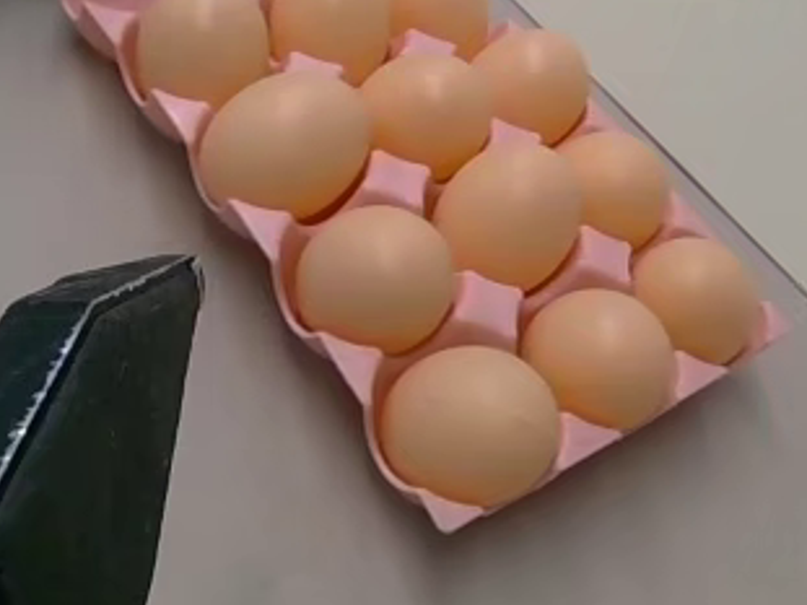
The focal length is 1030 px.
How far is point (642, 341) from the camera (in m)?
0.26
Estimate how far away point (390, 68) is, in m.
0.31
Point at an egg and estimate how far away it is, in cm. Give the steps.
Location: (470, 421)
Edges: (387, 396), (557, 453)
Span in the image = sqrt((557 - 387)**2 + (453 - 396)**2) = 179 px
Physical span ~ 4.3 cm
Distance from the camera = focal length * physical span / span in the image = 1030 * 4.3 / 179 = 24.7 cm
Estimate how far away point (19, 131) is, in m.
0.31
